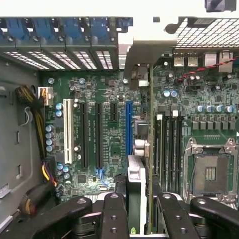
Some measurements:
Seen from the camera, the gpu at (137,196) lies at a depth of 12 centimetres.
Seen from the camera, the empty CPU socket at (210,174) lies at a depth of 27 centimetres.
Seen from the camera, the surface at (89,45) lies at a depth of 16 centimetres.
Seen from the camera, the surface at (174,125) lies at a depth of 26 centimetres.
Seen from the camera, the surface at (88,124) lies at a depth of 27 centimetres.
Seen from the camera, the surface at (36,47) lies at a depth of 16 centimetres.
